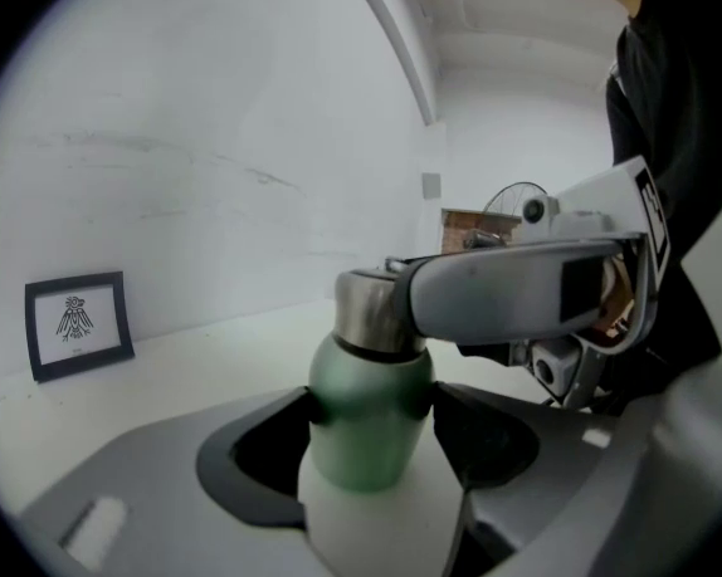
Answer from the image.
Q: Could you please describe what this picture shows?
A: A gripper holds a green container with a metallic top above a white surface, with a framed bird drawing on the left, another robotic device on the right, and a person in dark clothing behind it.
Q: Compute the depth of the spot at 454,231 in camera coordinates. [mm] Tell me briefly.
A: Around 1502 mm.
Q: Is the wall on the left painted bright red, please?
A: No, the wall on the left is white.
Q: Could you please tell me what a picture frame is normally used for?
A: It is normally used to display and protect a picture.
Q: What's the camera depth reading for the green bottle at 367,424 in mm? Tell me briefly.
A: 86 mm, roughly.
